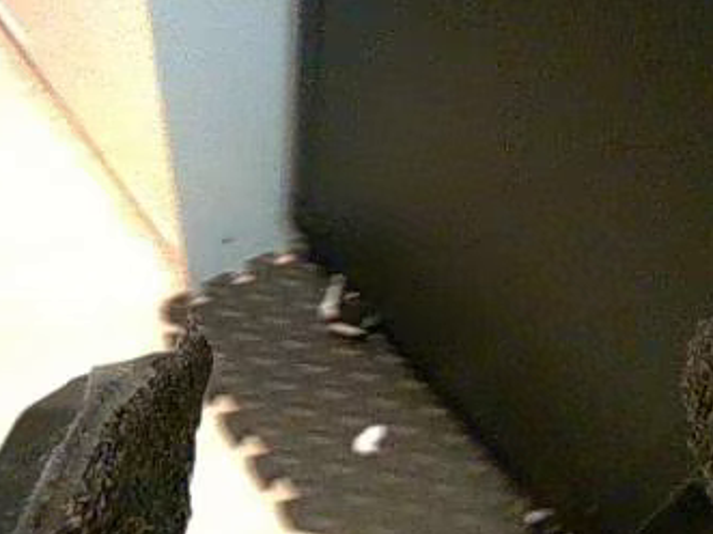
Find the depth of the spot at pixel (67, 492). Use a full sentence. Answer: The camera sees the spot at pixel (67, 492) at a depth of 7.0 cm.
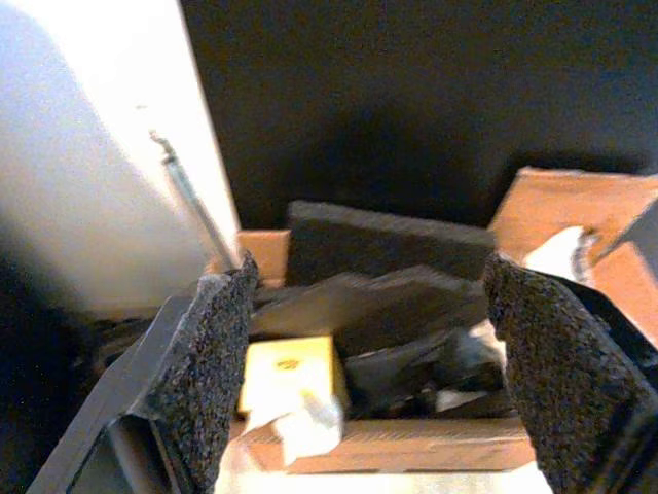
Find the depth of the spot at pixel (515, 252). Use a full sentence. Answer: The camera sees the spot at pixel (515, 252) at a depth of 47.8 cm.
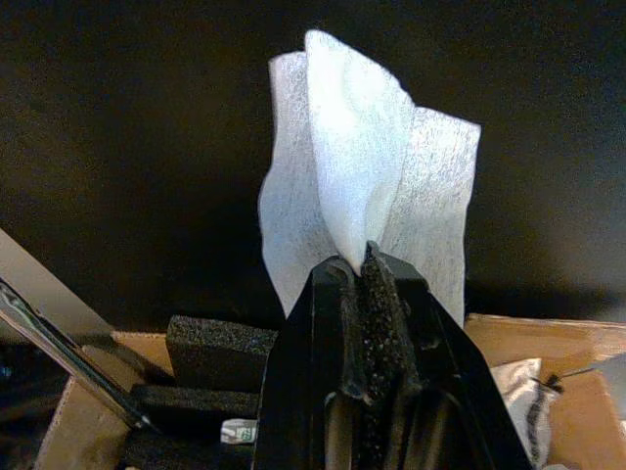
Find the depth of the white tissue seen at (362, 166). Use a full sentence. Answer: The camera sees the white tissue seen at (362, 166) at a depth of 10.3 cm.
